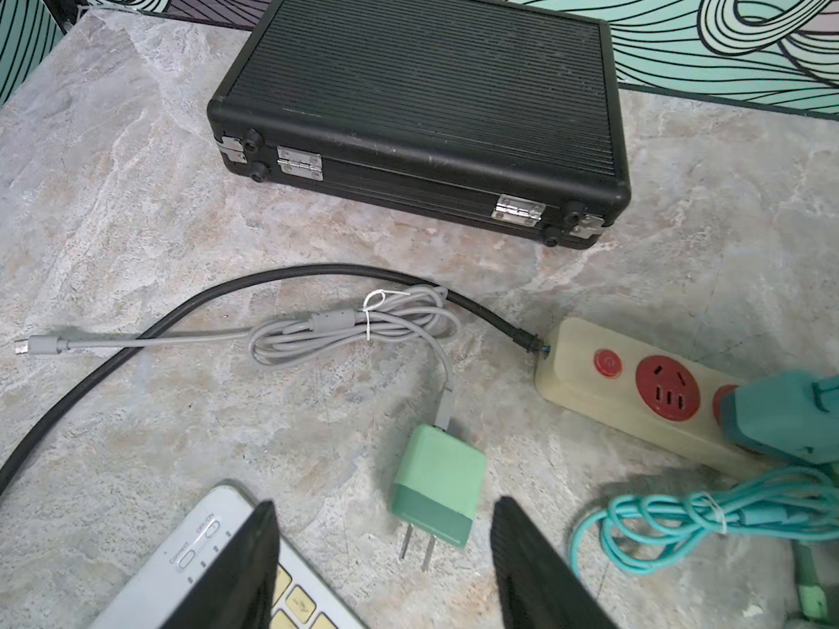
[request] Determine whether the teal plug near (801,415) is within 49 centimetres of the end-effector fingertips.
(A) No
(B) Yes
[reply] (B)
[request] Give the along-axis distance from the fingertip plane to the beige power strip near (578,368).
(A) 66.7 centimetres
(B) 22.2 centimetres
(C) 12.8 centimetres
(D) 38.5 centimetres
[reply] (C)
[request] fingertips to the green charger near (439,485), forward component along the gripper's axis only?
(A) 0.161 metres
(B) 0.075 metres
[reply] (B)
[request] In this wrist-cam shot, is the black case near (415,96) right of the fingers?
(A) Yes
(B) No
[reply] (A)
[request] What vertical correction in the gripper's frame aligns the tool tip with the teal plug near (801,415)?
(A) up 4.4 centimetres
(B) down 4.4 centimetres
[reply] (B)
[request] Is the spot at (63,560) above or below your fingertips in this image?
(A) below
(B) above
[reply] (A)
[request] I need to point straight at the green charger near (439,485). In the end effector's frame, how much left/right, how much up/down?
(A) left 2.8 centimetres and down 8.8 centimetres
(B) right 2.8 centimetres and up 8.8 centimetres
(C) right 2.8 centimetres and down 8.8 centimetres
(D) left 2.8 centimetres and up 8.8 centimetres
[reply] (C)
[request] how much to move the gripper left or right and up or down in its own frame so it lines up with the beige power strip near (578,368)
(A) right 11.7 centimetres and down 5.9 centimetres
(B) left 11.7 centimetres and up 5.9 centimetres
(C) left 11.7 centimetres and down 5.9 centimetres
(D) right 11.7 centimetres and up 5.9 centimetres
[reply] (A)
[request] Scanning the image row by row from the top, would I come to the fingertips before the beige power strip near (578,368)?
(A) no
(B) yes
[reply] (A)
